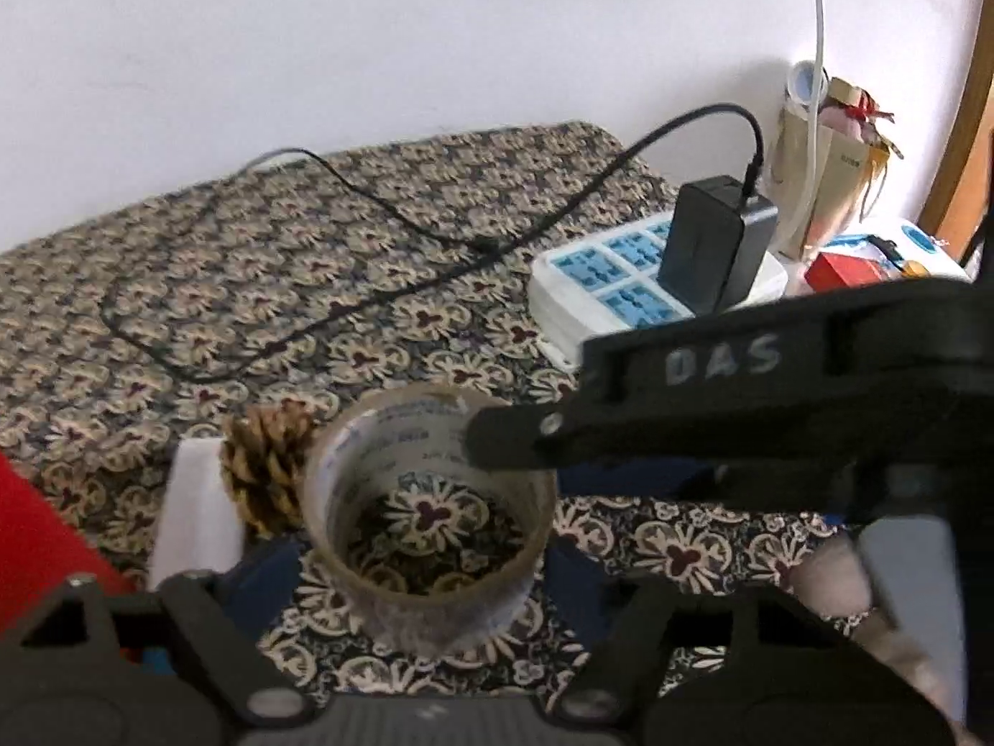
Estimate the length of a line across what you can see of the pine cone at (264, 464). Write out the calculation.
True size ≈ 5.0 cm
Endpoints: (255, 535), (272, 405)
Size in pixels = √((272 - 255)² + (535 - 405)²) = 131 px
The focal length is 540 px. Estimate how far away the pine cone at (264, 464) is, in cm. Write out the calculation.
Depth = focal length × true size / size in pixels = 540 × 5.0 / 131 = 20.6 cm
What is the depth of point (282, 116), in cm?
42.8
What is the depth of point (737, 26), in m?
0.43
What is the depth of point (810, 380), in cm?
6.3
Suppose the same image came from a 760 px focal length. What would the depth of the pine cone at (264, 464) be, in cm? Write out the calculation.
Depth = focal length × true size / size in pixels = 760 × 5.0 / 131 = 29.0 cm
